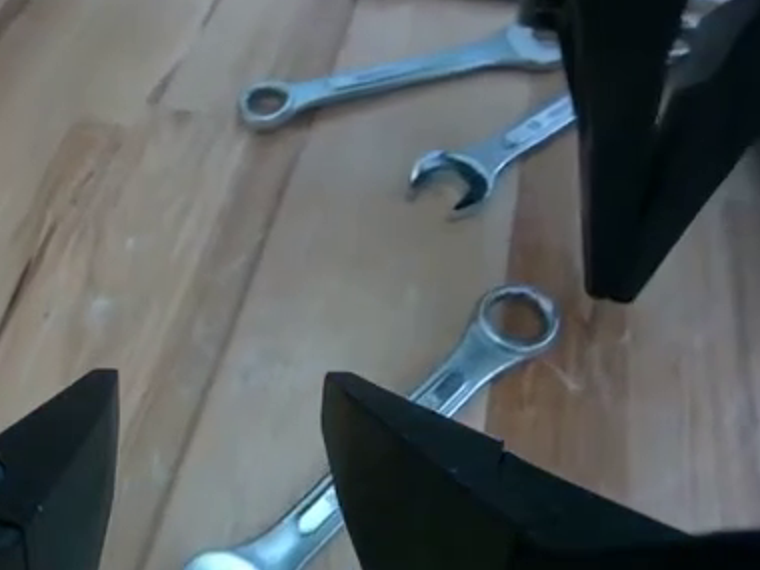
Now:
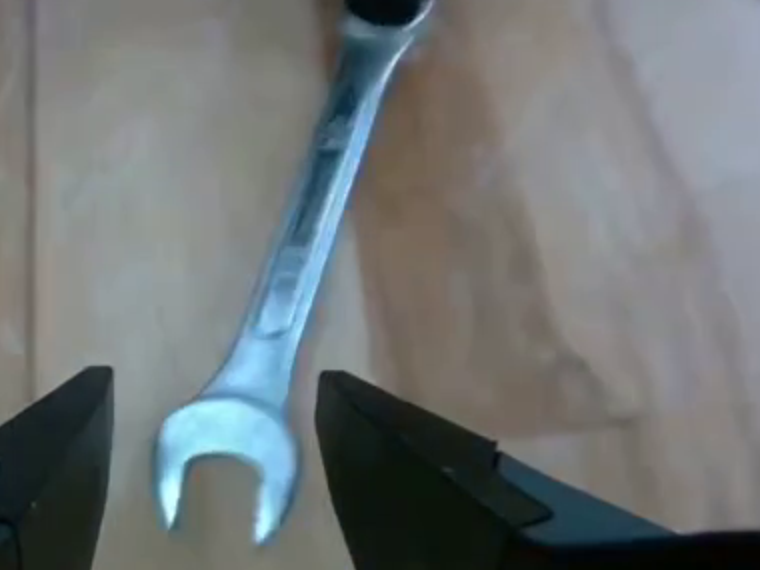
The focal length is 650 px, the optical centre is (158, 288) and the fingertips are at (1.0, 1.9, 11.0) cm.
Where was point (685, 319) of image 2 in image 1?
out of view
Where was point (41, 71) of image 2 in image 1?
[263, 264]
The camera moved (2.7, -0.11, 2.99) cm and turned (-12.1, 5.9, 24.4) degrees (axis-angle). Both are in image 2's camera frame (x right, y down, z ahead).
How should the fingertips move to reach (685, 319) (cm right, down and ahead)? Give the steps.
Same point in image 1: out of view, so can't triangulate
Depth by eye: about 11.5 cm
Right of the camera: about 9.5 cm
Down from the camera: about 0.6 cm
Offset = (right, down, depth) - fingertips = (9.5, 0.6, 11.5) - (1.0, 1.9, 11.0) = (8.5, -1.3, 0.5) cm
Would the fingertips close on that exact spot? no
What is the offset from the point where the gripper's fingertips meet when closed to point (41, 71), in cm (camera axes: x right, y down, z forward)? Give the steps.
Same point in image 1: (263, 264)
Lens distortion: small
With the camera's turn undone = (263, 264) rotated by (12.1, -5.9, -24.4) degrees = (150, 100)
Disparity in x = 150 - 41 = 109 px
Pixels from centre = 150 - 158 = -8 px
Depth = (focal length * move right - pixels from centre * move ahead) / disparity = (650 * 2.7 - (-8) * 2.99) / 109 = (1755 - (-23.92)) / 109 = 1778.92 / 109 = 16.3 cm
Right of the camera = (x - centre x) * depth / focal length = (41 - 158) * 16.3 / 650 = -2.9 cm
Down from the camera = (y - centre y) * depth / focal length = (71 - 288) * 16.3 / 650 = -5.4 cm
Offset = (right, down, depth) - fingertips = (-2.9, -5.4, 16.3) - (1.0, 1.9, 11.0) = (-3.9, -7.3, 5.3) cm
Would the fingertips close on that exact spot? no
